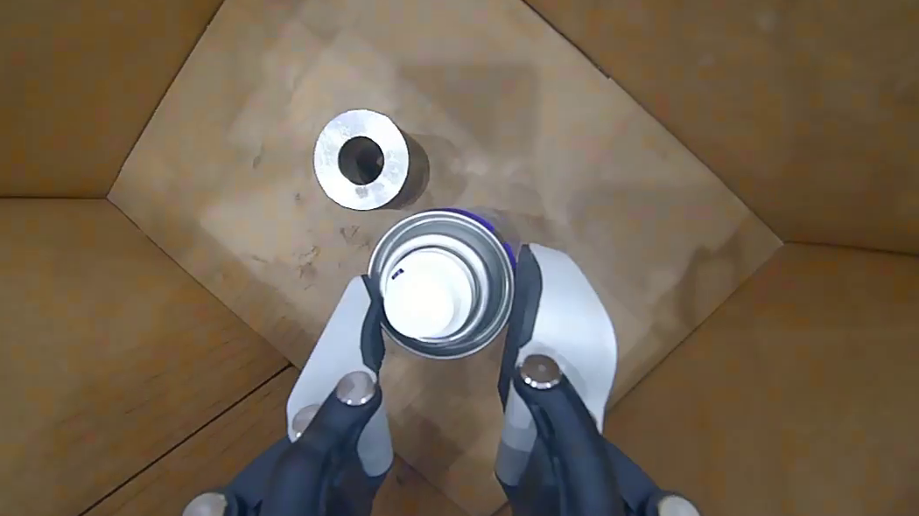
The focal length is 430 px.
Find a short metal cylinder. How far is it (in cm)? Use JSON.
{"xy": [366, 163], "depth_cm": 19.1}
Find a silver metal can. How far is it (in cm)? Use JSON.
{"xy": [444, 275], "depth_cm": 10.5}
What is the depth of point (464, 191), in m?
0.217
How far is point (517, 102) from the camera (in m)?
0.207
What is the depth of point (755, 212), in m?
0.200
